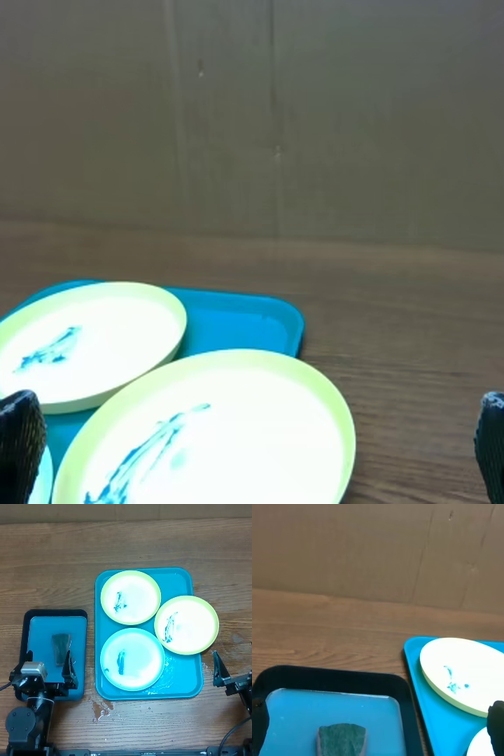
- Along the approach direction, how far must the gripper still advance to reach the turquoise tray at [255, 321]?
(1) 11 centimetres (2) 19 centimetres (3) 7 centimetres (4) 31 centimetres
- 4
